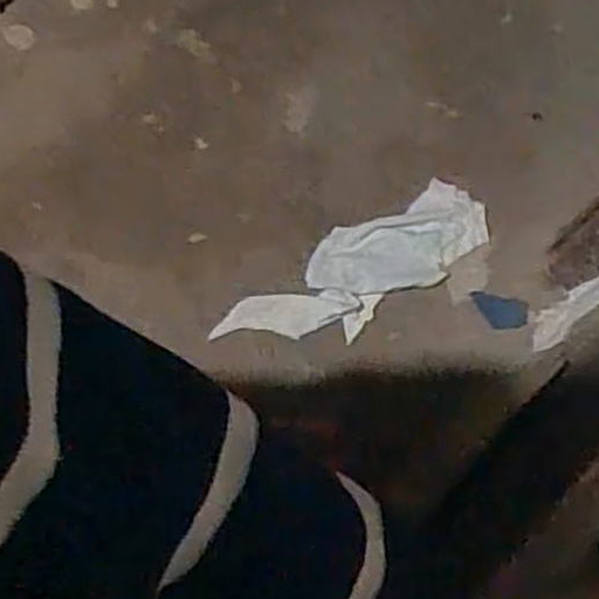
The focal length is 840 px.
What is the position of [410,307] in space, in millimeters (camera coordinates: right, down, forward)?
(138, 10, 1054)

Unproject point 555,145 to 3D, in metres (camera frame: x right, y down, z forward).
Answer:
(0.329, -0.197, 1.099)

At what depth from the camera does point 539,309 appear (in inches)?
41.42

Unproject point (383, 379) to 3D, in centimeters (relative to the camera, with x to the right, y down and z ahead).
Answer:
(10.4, 10.0, 104.2)

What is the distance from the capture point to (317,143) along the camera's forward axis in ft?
3.686

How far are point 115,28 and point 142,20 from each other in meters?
0.039

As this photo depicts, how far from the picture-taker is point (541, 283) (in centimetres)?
105.2

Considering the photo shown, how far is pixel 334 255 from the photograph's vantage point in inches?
41.22

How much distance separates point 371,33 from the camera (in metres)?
1.169

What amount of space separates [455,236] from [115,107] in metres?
0.479

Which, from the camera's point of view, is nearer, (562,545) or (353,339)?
(562,545)

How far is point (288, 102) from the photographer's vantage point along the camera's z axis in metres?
1.137

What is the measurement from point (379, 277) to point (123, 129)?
0.394 metres

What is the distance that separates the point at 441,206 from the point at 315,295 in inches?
7.80

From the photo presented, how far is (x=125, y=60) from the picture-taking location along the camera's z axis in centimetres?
113.4

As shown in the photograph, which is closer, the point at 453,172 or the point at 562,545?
the point at 562,545

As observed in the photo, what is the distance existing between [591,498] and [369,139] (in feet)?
2.521

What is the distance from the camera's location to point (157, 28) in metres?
1.141

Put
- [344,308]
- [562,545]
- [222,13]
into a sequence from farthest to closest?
1. [222,13]
2. [344,308]
3. [562,545]

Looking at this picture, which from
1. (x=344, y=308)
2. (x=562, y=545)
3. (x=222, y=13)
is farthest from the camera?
(x=222, y=13)

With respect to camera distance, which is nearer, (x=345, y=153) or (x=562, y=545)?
(x=562, y=545)

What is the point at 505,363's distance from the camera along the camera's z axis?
1.045 metres

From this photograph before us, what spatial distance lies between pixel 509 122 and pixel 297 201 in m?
0.296
